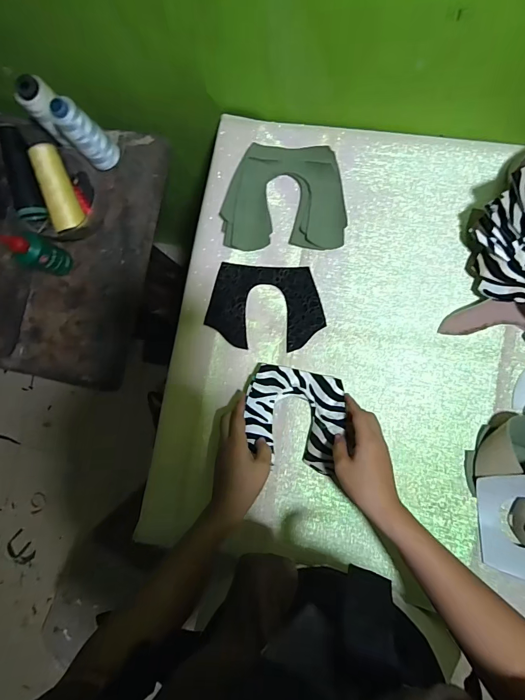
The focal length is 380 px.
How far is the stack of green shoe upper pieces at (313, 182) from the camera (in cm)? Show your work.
Edges: (219, 214), (346, 214)
True span ≈ 17.6 cm
Span in pixels = 346 − 219 = 127 px
Distance from the camera = focal length × true span ÷ span in pixels = 380 × 17.6 ÷ 127 = 52.7 cm
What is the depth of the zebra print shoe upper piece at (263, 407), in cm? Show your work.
Edges: (245, 402), (345, 431)
True span ≈ 13.7 cm
Span in pixels = √((345 − 245)² + (431 − 402)²) = 104 px
Distance from the camera = focal length × true span ÷ span in pixels = 380 × 13.7 ÷ 104 = 50.1 cm
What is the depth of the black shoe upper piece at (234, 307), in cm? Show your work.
Edges: (204, 317), (325, 317)
True span ≈ 16.8 cm
Span in pixels = 325 − 204 = 121 px
Distance from the camera = focal length × true span ÷ span in pixels = 380 × 16.8 ÷ 121 = 52.8 cm
